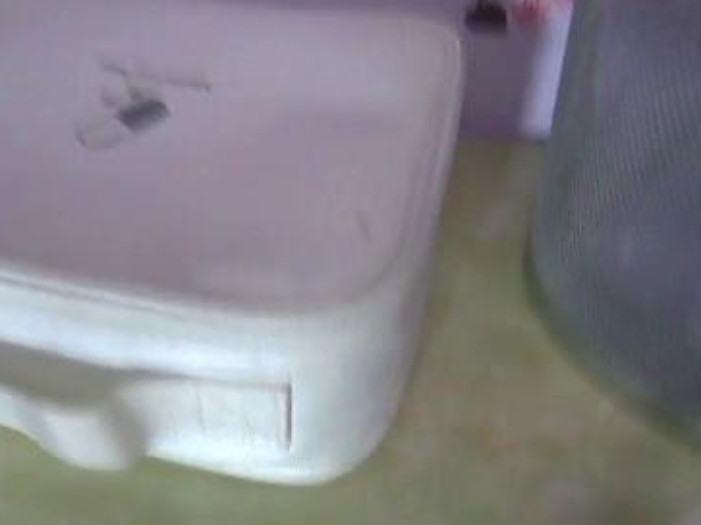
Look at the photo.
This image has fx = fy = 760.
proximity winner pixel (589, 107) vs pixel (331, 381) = pixel (331, 381)
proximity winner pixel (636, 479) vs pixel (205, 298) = pixel (205, 298)
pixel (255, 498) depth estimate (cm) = 27.7
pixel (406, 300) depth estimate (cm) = 25.7
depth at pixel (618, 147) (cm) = 28.3
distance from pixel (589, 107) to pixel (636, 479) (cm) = 14.1
